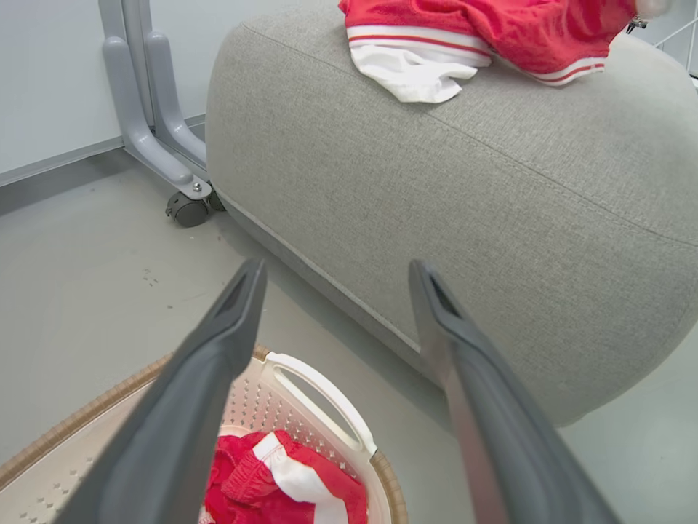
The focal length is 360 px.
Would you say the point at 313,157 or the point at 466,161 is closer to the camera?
the point at 466,161

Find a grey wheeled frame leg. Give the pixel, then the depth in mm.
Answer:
(171, 109), 602 mm

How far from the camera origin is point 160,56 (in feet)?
1.774

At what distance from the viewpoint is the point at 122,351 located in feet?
1.365

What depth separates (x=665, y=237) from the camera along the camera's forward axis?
9.89 inches

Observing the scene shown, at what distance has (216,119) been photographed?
0.418 metres

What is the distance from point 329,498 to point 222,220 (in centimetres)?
45.1

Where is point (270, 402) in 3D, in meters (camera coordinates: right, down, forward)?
(-0.072, 0.129, 0.326)

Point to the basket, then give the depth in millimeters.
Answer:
(310, 375), 280 millimeters

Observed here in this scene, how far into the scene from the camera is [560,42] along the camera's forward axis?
0.299 m

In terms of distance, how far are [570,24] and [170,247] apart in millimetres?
553

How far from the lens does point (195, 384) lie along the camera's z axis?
0.064m

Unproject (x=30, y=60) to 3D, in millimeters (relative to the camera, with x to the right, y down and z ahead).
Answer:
(-416, -264, 414)

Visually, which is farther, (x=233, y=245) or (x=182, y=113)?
(x=182, y=113)

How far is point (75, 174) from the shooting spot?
59.1cm

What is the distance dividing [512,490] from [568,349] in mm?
279

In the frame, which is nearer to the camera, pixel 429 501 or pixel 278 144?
pixel 278 144

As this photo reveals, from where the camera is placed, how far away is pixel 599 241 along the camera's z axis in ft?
0.846

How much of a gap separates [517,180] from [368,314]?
207 millimetres

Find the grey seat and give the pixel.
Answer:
(480, 217)
